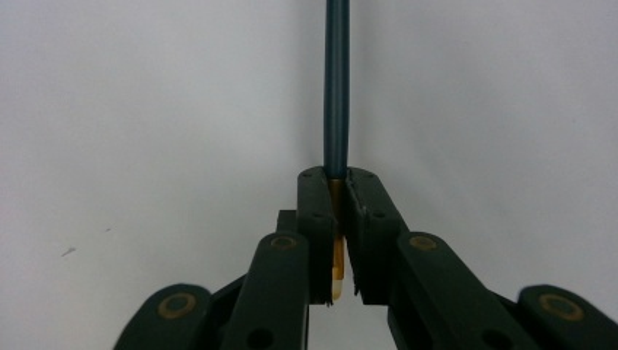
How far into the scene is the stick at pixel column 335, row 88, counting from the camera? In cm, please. 8.0
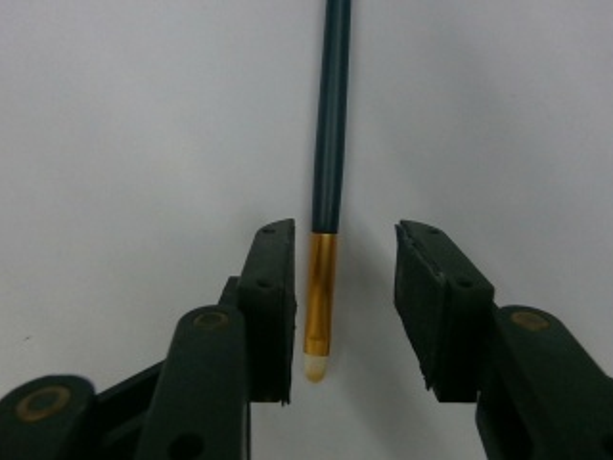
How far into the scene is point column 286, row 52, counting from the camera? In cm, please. 11.3
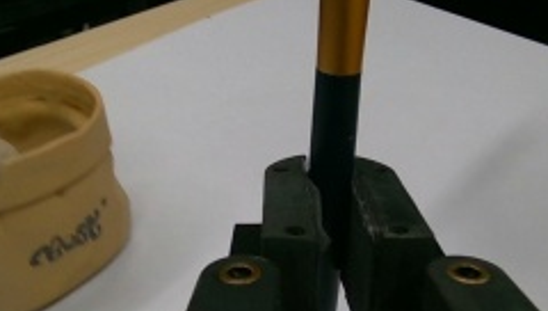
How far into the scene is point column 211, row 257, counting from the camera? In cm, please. 24.4
